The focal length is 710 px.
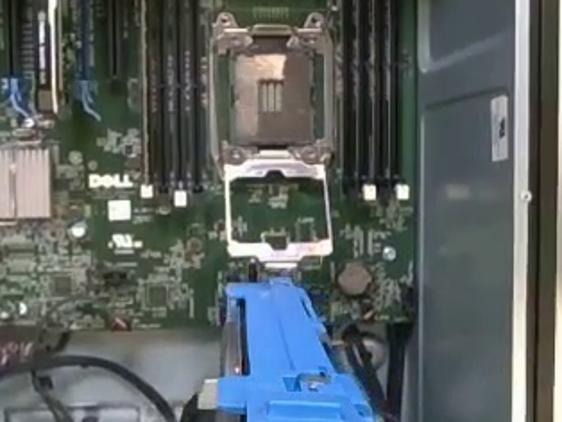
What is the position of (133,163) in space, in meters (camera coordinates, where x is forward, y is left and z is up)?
(0.432, 0.091, 0.029)

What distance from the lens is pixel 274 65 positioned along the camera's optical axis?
44.2 centimetres

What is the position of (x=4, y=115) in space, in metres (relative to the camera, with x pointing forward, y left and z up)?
(0.421, 0.169, 0.059)

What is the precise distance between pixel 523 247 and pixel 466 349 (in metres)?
0.087

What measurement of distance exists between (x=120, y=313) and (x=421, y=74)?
9.50 inches

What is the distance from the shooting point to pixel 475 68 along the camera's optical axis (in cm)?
37.7

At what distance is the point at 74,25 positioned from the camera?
41.2 cm

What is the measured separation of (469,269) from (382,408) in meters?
0.146

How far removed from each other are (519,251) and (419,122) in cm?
15.8

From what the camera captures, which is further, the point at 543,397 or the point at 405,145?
the point at 405,145

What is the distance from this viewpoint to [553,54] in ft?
1.031

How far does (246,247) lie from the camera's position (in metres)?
0.436

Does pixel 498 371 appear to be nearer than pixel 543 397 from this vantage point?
No

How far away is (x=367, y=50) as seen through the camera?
0.451 meters

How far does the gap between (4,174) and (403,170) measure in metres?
0.248

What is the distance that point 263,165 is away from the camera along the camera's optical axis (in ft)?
1.441

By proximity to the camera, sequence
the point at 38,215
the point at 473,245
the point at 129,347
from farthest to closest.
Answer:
the point at 129,347
the point at 38,215
the point at 473,245

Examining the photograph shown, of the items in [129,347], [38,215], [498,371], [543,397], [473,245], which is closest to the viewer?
[543,397]

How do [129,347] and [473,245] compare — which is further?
[129,347]

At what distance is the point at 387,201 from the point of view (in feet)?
1.503

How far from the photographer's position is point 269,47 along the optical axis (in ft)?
1.450

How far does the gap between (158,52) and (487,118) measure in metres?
0.197

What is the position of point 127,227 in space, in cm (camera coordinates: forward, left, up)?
(43.6, 9.5, -1.1)
